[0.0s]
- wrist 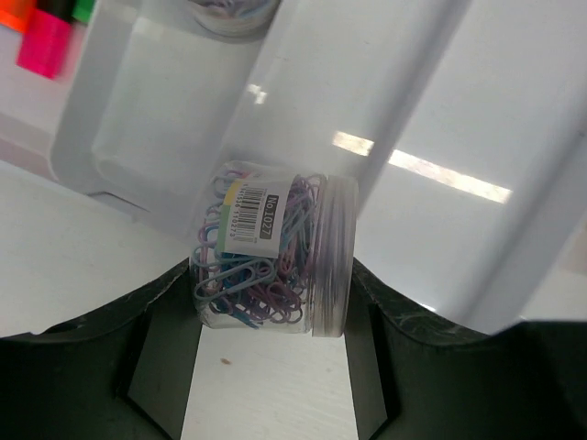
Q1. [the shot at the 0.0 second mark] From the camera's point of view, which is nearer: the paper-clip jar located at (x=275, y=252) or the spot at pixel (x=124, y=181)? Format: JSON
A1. {"estimate": "paper-clip jar located at (x=275, y=252)"}

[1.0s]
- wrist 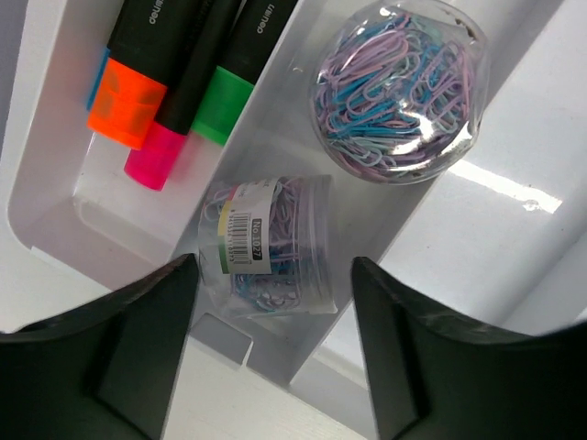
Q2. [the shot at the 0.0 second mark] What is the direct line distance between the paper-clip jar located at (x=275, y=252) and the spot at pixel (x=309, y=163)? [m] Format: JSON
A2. {"estimate_m": 0.107}

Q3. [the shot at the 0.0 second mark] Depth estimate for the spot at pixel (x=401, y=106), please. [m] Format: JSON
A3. {"estimate_m": 0.200}

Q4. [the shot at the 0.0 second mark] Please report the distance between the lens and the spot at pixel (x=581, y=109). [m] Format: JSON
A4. {"estimate_m": 0.195}

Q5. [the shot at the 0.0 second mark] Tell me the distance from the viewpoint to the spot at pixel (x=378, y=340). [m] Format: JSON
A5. {"estimate_m": 0.084}

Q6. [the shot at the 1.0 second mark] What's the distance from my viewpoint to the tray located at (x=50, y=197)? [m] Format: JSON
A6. {"estimate_m": 0.188}

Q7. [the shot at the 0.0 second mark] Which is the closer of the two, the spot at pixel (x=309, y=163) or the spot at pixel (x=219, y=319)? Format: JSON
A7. {"estimate": "spot at pixel (x=219, y=319)"}

